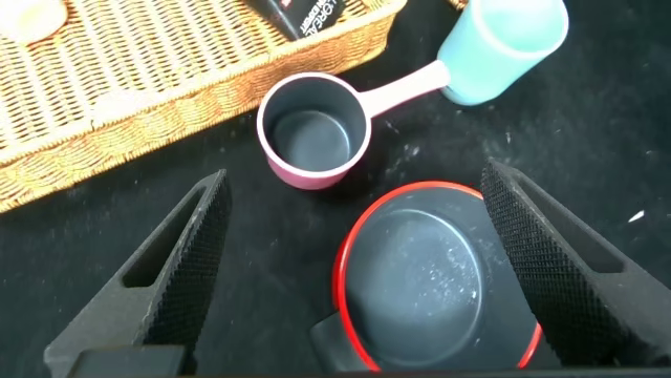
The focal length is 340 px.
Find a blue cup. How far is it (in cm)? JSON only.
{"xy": [509, 32], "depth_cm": 27.7}
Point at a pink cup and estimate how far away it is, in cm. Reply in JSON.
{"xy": [316, 113], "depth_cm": 31.9}
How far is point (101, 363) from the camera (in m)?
0.060
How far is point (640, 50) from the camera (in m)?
0.389
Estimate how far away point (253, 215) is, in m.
0.290
